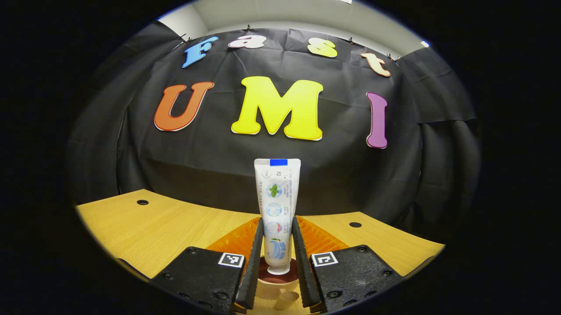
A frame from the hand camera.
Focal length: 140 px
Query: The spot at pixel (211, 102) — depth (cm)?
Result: I'd estimate 47.6 cm.
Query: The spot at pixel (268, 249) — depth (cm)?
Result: I'd estimate 11.6 cm.
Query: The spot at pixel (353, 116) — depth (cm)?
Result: I'd estimate 52.4 cm.
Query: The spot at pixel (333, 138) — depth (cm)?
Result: I'd estimate 53.1 cm.
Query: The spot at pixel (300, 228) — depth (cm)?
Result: I'd estimate 11.2 cm.
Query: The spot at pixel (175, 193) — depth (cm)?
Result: I'd estimate 46.0 cm.
